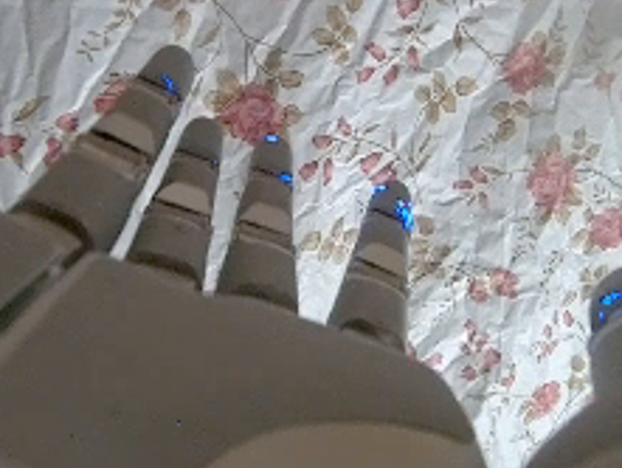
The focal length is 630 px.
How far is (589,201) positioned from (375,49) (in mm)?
291

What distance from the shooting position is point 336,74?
578 millimetres

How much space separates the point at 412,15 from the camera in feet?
1.88

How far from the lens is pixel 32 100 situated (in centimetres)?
52.8

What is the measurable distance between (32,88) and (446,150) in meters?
0.39

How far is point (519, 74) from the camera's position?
2.027 feet

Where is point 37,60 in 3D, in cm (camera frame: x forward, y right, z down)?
(51.9, -22.7, -13.5)

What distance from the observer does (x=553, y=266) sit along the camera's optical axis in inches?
27.22

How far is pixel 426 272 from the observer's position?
0.68m

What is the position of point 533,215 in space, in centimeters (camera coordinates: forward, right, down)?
(66.3, 23.6, -2.0)

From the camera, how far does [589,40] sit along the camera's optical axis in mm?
613

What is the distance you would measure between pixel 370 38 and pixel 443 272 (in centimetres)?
24.8

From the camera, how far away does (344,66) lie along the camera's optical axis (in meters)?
0.58

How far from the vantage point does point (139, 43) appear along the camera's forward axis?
536 mm

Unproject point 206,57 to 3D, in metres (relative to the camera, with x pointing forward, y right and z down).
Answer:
(0.561, -0.094, -0.149)

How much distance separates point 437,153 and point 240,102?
0.680ft
